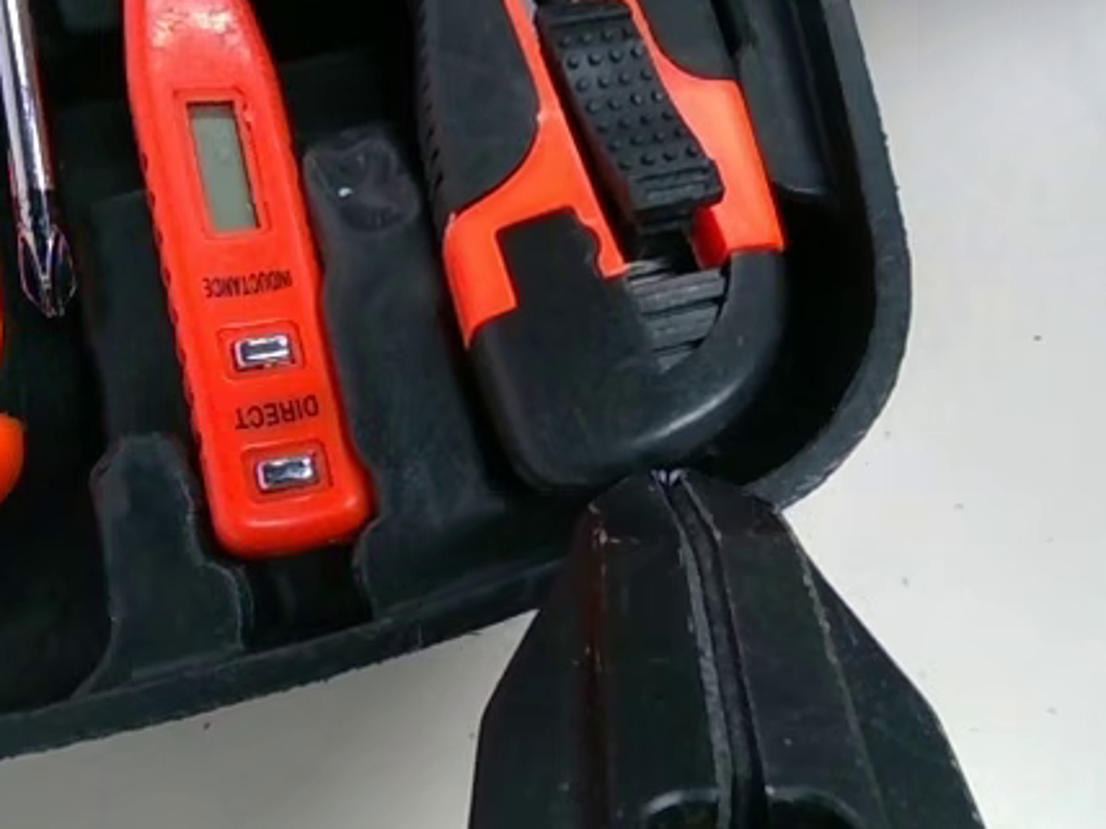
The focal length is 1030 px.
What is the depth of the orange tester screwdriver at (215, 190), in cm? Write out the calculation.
True size ~ 1.6 cm
Endpoints: (154, 204), (295, 173)
Apparent size = sqrt((295 - 154)**2 + (204 - 173)**2) = 144 px
Depth = focal length * true size / apparent size = 1030 * 1.6 / 144 = 11.4 cm
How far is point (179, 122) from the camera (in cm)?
11.5
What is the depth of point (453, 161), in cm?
11.0
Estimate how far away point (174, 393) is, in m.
0.114
